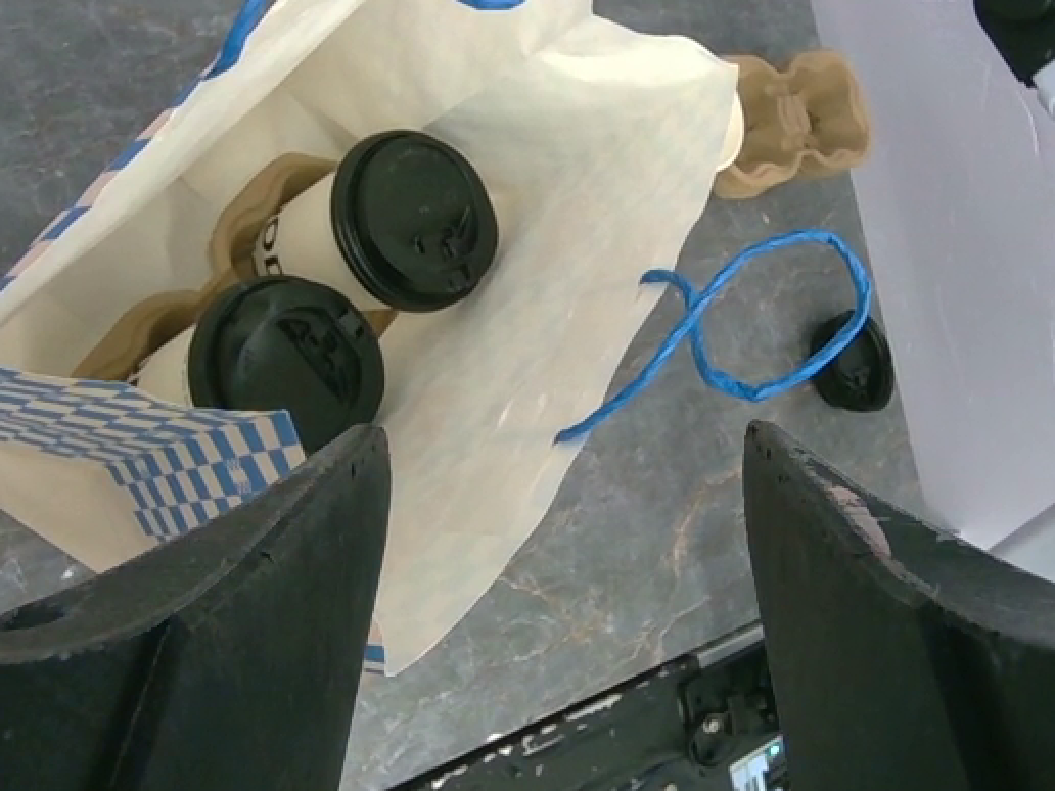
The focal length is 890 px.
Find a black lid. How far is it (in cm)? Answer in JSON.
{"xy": [411, 209], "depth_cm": 41.4}
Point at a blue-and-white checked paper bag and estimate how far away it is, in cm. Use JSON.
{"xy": [587, 111], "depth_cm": 39.2}
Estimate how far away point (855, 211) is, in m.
0.888
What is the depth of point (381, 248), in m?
0.397
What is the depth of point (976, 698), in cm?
6.3
